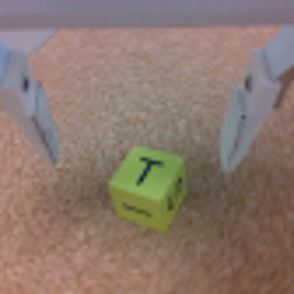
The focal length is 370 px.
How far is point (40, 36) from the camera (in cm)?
42.5
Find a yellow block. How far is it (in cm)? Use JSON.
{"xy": [148, 187], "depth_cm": 21.1}
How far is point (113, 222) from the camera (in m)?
0.24
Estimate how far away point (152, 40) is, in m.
0.39
